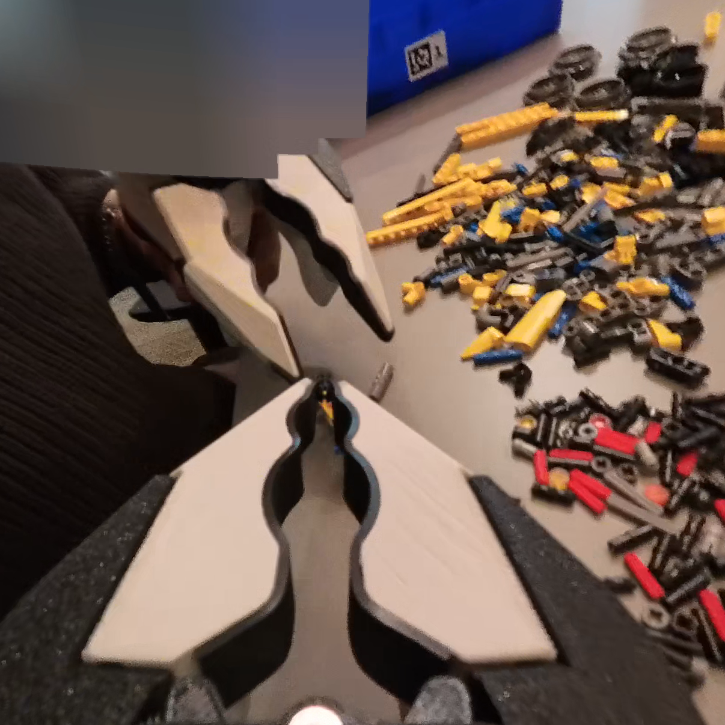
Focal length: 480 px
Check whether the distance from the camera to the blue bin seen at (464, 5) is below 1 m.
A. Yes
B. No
A
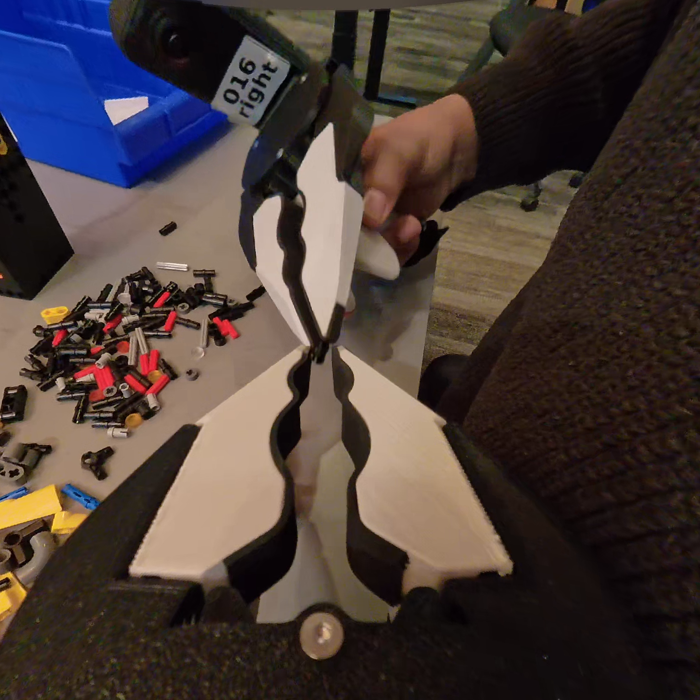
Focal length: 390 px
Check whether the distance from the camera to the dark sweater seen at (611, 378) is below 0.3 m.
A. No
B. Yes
B
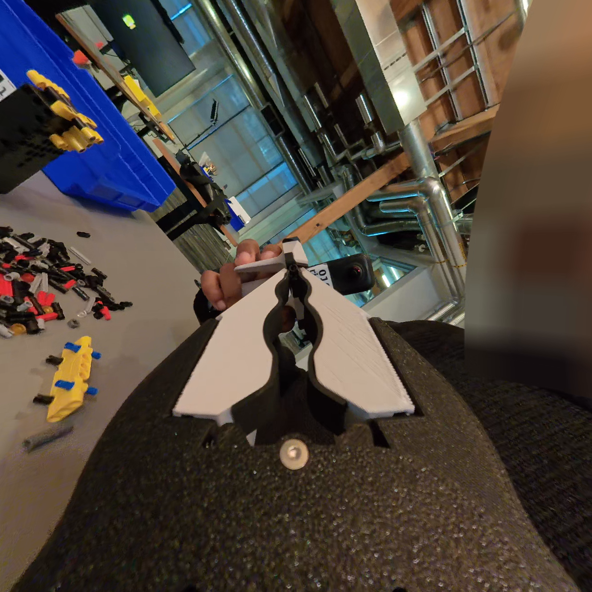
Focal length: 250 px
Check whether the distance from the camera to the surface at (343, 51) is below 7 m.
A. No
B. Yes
B
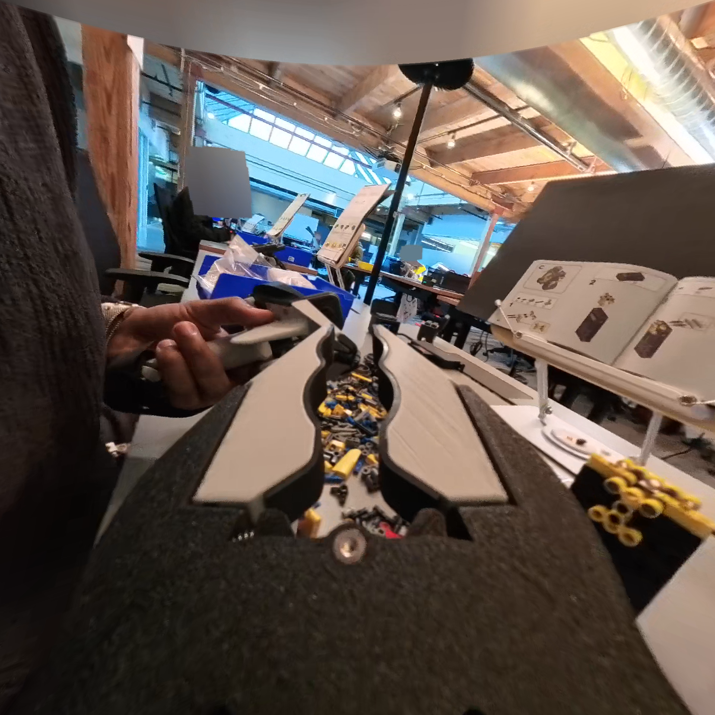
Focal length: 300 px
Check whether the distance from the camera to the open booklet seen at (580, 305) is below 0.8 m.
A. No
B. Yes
B
